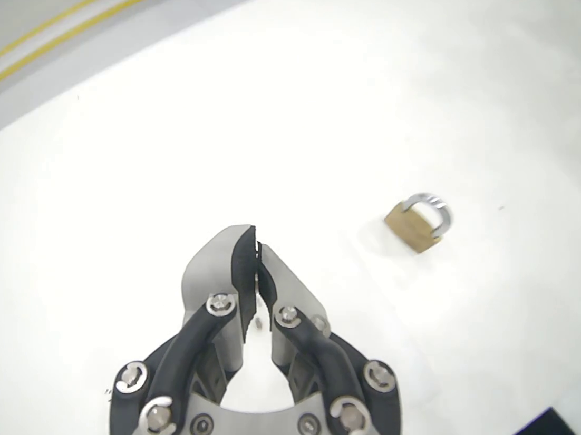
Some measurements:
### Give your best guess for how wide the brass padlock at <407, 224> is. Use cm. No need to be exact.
about 4 cm

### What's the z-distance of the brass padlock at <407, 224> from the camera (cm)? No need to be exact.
about 21 cm

